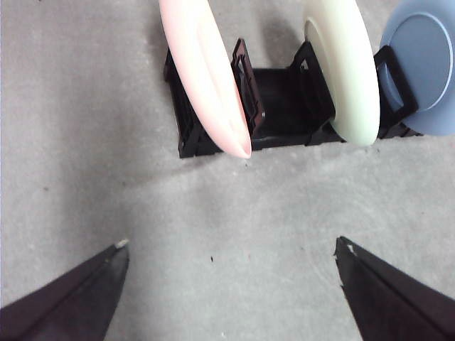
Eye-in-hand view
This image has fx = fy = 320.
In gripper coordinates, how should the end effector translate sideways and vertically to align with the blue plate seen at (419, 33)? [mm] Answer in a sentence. The sideways and vertical offset from the gripper's axis to the blue plate seen at (419, 33) is 233 millimetres right and 90 millimetres up.
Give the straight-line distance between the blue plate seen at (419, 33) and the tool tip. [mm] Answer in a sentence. The blue plate sits 418 millimetres from the gripper's fingertips.
